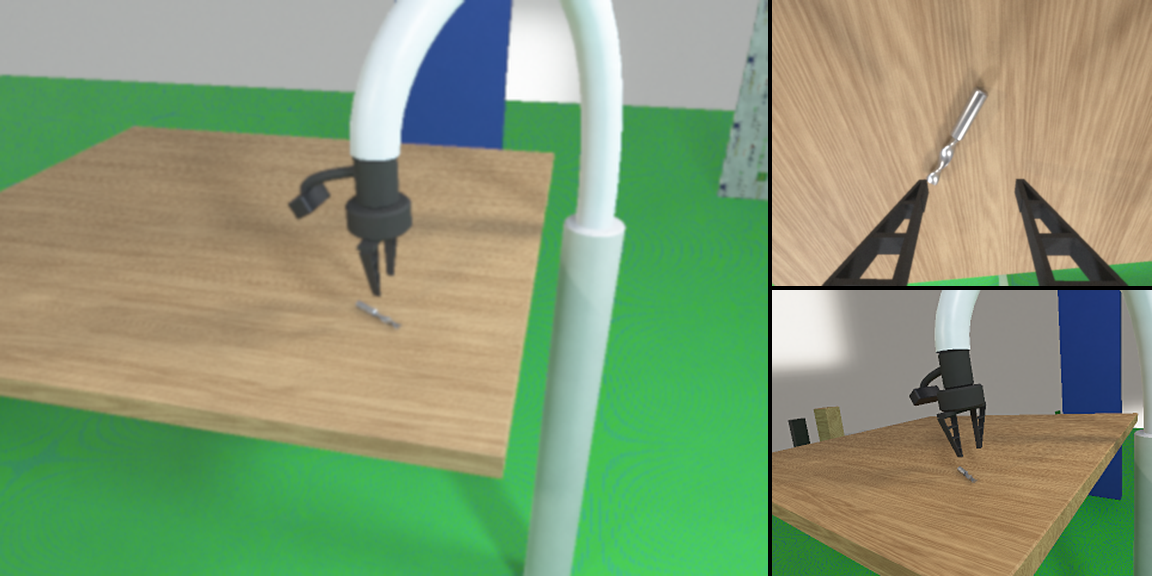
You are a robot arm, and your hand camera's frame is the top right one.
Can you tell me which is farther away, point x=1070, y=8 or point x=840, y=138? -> point x=840, y=138
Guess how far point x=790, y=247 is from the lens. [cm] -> 21.2 cm
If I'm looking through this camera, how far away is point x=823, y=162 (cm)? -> 16.2 cm
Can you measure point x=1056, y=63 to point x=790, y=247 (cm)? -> 27.0 cm
